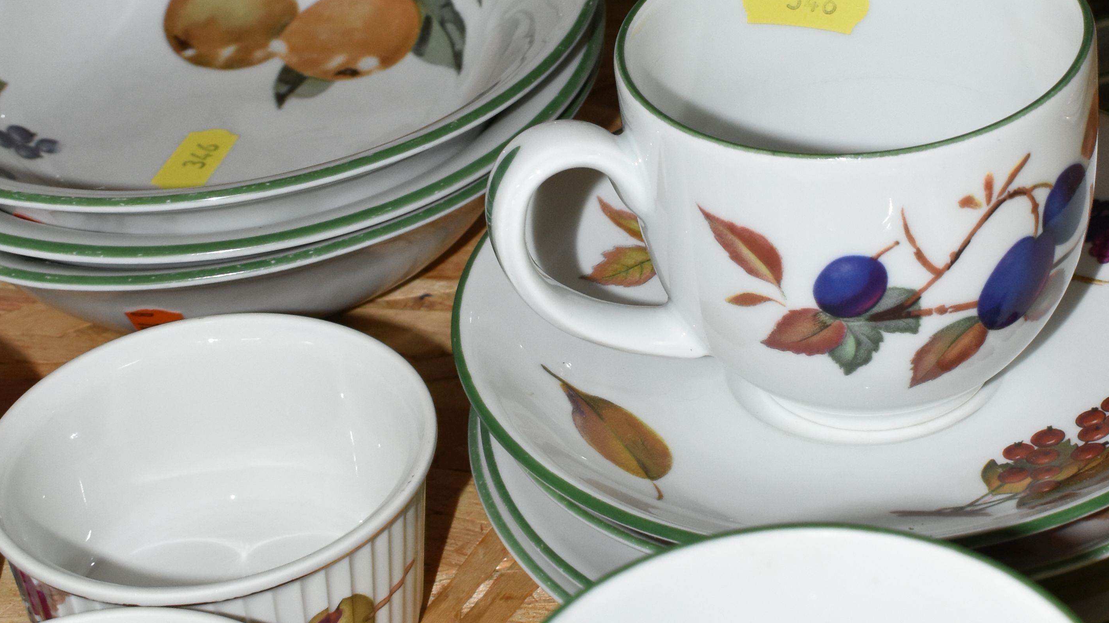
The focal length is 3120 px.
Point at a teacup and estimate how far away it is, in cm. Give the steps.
Position in the image: (840, 171)
Edges: (520, 293), (1094, 72)
Size in the image = sqrt((1094 - 520)^2 + (293 - 72)^2) = 615 px
Real size ≈ 12.1 cm
Distance from the camera = focal length * real size / size in the image = 3120 * 12.1 / 615 = 61.4 cm
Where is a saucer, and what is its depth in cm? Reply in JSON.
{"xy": [948, 481], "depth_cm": 61.3}
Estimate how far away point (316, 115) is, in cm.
75.0
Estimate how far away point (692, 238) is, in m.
0.60
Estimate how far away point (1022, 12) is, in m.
0.64
